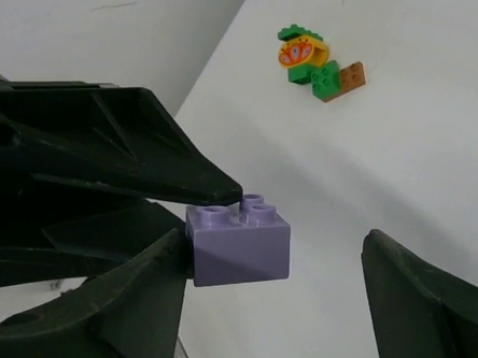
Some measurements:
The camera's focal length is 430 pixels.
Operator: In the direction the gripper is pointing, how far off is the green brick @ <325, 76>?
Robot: approx. 373 millimetres
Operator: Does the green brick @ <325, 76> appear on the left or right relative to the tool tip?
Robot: right
